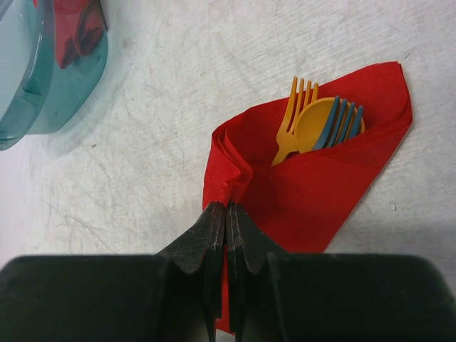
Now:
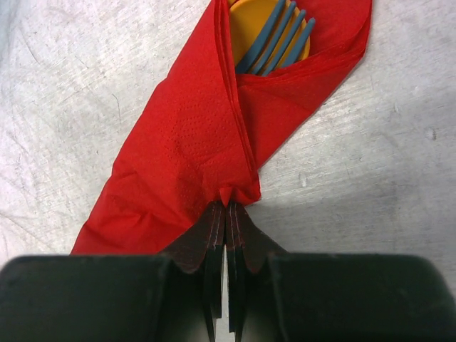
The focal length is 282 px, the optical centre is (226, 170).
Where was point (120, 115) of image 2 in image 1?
[183, 164]
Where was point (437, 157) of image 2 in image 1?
[397, 223]
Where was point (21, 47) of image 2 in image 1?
[120, 107]
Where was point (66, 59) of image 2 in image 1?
[151, 120]
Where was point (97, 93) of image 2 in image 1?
[169, 146]
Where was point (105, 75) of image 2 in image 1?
[176, 135]
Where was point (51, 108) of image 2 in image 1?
[134, 152]
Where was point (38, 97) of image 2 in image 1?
[126, 143]
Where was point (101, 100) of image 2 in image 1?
[172, 151]
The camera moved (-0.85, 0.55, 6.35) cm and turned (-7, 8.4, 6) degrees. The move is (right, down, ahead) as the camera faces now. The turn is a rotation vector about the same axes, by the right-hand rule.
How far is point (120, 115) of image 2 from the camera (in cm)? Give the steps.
Same point in image 1: (183, 164)
Lens distortion: small
Without the rotation = (183, 164) rotated by (7, -8.4, -6) degrees = (137, 135)
Disparity in y = 135 - 115 = 20 px
Pixels from centre = 135 - 170 = -35 px
Depth = (focal length * move down - pixels from centre * move ahead) / disparity = (282 * 0.55 - (-35) * 6.35) / 20 = (155.1 - (-222.25)) / 20 = 377.35 / 20 = 18.9 cm
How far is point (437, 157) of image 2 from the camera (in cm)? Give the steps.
Same point in image 1: (397, 223)
Lens distortion: small
Without the rotation = (397, 223) rotated by (7, -8.4, -6) degrees = (346, 171)
Disparity in x = 346 - 437 = -91 px
Pixels from centre = 346 - 226 = 120 px
Depth = (focal length * move right - pixels from centre * move ahead) / disparity = (282 * (-0.85) - 120 * 6.35) / (-91) = (-239.7 - 762) / (-91) = -1001.7 / (-91) = 11.0 cm
